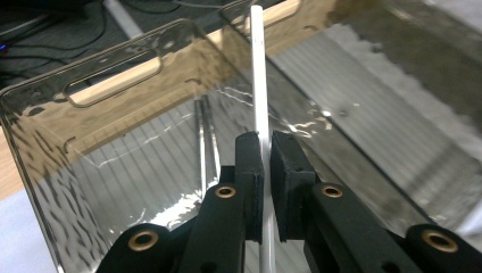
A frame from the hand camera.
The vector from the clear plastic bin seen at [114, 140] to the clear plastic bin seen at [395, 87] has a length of 308 mm.
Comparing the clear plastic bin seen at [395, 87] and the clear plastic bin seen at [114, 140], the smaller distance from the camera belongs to the clear plastic bin seen at [114, 140].
